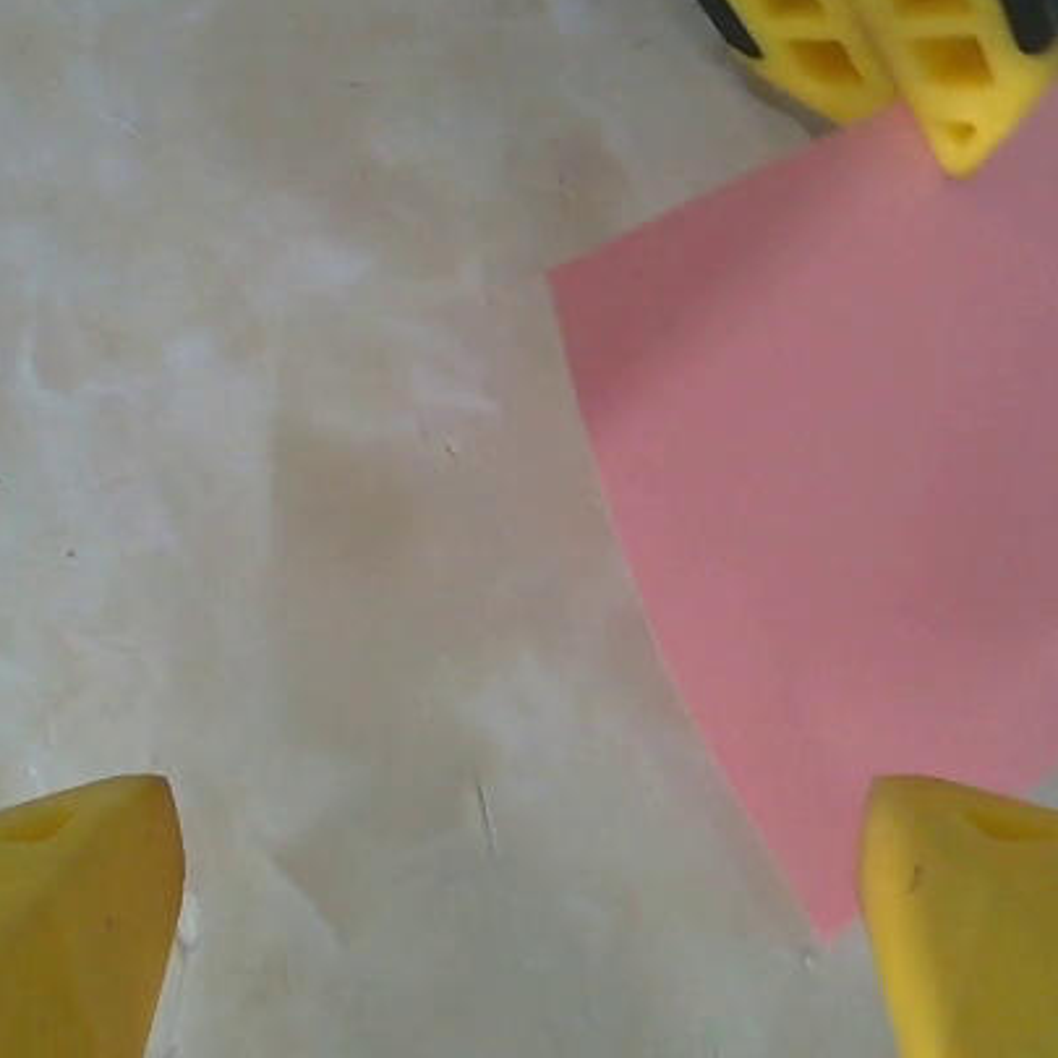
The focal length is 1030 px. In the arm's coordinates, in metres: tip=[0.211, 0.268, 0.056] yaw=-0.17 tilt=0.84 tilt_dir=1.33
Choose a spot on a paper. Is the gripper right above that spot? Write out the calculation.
Paper: at (967, 455)
Where the gripper would land: (492, 839)
Error right in the image: about 0.076 m
Error up in the image: about 0.057 m
Image right, in the arm's axes = (cos(yaw), sin(yaw)) = (cos(-0.17), sin(-0.17)) = (0.986, -0.169)
Image up, in the arm's axes = (-sin(yaw), cos(yaw)) = (0.169, 0.986)
Move = error right * image right + error up * image up = 0.076 * (0.986, -0.169) + 0.057 * (0.169, 0.986) = (0.085, 0.043) m
New position = tip + move = (0.211, 0.268) + (0.085, 0.043) = (0.296, 0.311) m
Distance to move = sqrt(0.085^2 + 0.043^2) = 0.095 m
Lined up (within 0.02 m)? 0.095 >= 0.02, so no
